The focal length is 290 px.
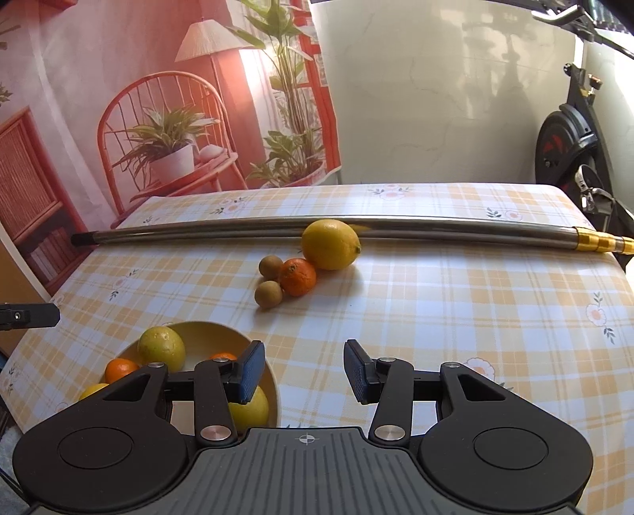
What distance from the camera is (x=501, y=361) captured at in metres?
0.20

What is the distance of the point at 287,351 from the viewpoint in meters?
0.26

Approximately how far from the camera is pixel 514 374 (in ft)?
0.61

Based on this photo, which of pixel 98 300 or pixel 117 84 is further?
pixel 117 84

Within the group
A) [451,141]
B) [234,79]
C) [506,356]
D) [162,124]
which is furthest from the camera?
[451,141]

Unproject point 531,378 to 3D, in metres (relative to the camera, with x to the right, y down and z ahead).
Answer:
(0.186, 0.083, 0.178)

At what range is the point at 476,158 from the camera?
1173 millimetres

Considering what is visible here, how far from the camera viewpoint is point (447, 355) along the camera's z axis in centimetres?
21.9

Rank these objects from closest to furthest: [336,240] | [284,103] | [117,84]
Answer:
[336,240], [117,84], [284,103]

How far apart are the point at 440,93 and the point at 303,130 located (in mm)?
659

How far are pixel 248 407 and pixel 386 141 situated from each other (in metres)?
1.37

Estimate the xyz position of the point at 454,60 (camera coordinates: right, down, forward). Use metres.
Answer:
(0.651, -0.942, 0.899)

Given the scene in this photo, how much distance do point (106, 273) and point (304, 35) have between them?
1.06 metres

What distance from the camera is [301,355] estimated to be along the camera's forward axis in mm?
254

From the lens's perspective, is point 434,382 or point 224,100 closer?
point 434,382

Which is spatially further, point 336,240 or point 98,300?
point 98,300

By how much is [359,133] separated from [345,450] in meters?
1.43

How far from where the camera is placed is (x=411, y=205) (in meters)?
0.40

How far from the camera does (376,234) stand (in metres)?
0.34

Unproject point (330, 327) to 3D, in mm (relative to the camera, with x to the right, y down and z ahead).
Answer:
(24, 47, 270)

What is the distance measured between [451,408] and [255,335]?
0.23 m

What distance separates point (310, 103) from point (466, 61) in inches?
29.37

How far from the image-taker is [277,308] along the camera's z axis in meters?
0.30
